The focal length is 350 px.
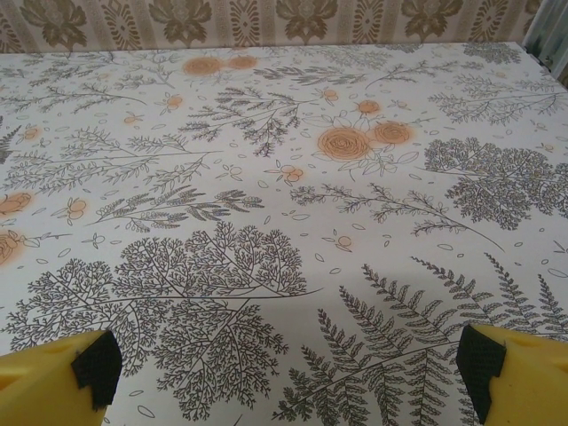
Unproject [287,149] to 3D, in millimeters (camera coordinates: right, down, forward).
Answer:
(1, -48, 263)

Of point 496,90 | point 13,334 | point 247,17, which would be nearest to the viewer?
point 13,334

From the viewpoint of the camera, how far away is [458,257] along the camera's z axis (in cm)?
19.9

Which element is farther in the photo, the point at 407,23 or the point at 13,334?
the point at 407,23

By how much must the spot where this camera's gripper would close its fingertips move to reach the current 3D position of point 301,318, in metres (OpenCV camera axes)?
(0.006, 0.018, 0.083)

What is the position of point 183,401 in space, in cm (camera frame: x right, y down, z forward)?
(-4.6, 8.3, 15.2)

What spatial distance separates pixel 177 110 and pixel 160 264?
15.8 centimetres

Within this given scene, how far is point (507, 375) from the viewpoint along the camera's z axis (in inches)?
2.97

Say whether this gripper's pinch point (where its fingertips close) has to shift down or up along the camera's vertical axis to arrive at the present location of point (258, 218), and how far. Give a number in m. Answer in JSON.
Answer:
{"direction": "up", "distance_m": 0.032}

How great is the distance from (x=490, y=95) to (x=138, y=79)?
330mm

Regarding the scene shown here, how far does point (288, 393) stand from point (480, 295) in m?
0.112

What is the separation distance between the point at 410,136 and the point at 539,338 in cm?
21.6

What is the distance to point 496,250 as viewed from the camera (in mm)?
201

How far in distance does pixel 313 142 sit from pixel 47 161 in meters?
0.202

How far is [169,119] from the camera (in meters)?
0.291

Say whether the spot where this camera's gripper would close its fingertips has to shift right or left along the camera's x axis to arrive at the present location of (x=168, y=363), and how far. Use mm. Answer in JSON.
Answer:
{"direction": "left", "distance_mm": 57}

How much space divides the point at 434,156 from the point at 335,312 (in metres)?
0.148

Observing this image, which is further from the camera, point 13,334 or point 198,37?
point 198,37

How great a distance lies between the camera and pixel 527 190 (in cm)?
23.3

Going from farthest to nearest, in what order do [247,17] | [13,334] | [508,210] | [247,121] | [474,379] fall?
1. [247,17]
2. [247,121]
3. [508,210]
4. [13,334]
5. [474,379]

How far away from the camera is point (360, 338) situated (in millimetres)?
169

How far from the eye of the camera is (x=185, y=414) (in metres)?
0.148

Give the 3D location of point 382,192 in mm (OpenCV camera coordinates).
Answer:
(65, -14, 233)

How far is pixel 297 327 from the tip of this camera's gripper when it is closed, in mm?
83

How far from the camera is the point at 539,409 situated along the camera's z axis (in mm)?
67

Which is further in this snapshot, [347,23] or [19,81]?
[347,23]

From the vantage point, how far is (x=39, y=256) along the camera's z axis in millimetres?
203
